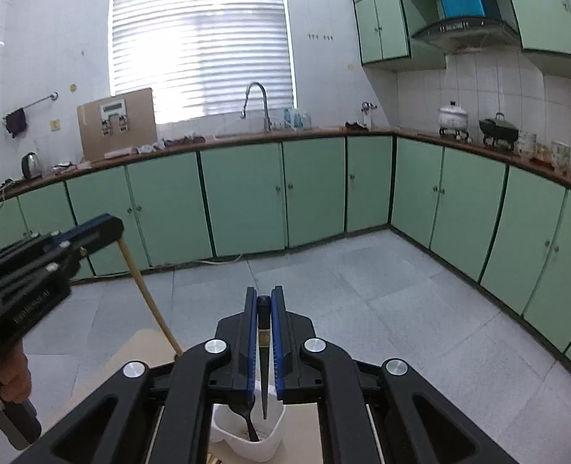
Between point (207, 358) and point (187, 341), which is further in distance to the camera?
point (187, 341)

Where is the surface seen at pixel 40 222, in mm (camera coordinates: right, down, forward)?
(-1595, -51, 1183)

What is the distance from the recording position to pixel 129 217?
4.581 feet

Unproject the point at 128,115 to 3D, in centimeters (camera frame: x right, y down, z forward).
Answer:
(-98.2, -74.2, 134.5)

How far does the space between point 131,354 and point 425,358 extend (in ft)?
3.575

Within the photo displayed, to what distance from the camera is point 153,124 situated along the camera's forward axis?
1.433 meters

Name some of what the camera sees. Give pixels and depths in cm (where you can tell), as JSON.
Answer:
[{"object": "tan table", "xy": [298, 463]}, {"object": "grey tiled floor", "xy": [393, 299], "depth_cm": 131.3}, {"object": "holder", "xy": [263, 448], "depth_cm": 23.2}, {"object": "dark spoon", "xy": [248, 420]}, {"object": "dark chopstick", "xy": [263, 364]}]

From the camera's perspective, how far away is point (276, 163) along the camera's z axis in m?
1.535

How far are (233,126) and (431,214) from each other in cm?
157.3

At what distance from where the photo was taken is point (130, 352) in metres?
0.441

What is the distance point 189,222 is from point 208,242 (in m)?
0.183

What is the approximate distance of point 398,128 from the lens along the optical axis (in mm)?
2020

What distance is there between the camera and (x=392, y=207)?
6.537ft

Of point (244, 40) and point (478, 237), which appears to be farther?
point (244, 40)

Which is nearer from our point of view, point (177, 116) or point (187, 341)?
point (187, 341)

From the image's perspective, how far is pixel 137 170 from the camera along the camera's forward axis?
1.311 meters

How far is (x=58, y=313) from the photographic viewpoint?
1143 millimetres

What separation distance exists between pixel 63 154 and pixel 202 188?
1300 millimetres
